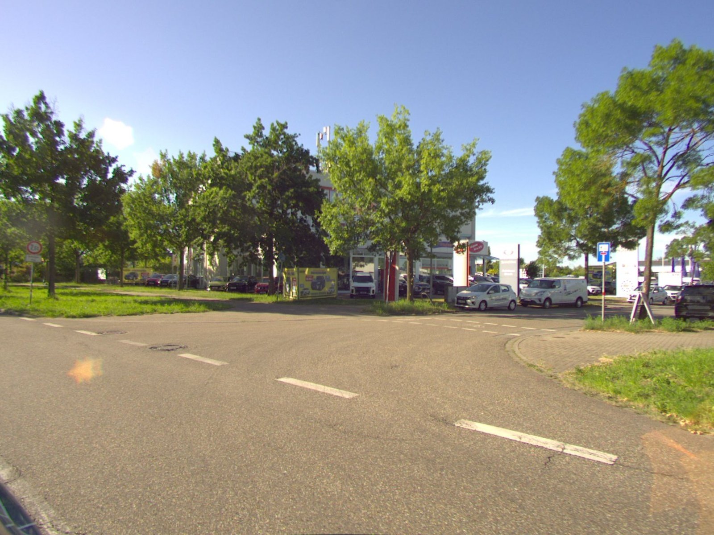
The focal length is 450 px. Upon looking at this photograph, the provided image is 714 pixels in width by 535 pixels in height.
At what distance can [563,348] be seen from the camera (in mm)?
10833

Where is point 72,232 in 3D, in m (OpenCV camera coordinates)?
(-14.87, -1.78, 22.80)

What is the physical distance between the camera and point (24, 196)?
2258cm

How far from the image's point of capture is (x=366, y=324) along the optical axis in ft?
52.8

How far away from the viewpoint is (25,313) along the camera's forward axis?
16971 millimetres

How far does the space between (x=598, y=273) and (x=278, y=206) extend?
170 feet

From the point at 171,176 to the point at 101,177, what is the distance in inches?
368

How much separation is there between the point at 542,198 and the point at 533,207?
1.22 m

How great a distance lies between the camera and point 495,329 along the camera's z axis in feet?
51.1

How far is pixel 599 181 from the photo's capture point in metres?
15.6

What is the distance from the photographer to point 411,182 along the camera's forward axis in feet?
60.0

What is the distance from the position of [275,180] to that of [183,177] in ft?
42.4

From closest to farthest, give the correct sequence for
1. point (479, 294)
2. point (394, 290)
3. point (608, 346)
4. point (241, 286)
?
point (608, 346), point (479, 294), point (394, 290), point (241, 286)

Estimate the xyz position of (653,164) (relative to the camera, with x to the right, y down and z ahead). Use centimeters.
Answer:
(848, -287, 1303)

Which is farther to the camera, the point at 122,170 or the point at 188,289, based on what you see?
the point at 188,289

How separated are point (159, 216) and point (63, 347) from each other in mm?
25705

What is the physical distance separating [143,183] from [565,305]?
31.9 metres

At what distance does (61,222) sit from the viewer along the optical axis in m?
22.5

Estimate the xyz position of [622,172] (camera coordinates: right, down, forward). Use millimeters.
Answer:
(8524, -2971, 14561)

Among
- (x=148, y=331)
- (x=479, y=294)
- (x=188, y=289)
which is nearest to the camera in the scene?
(x=148, y=331)

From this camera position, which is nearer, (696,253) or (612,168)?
(612,168)

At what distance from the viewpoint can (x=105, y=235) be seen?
81.3ft

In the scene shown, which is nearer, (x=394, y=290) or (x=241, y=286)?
(x=394, y=290)
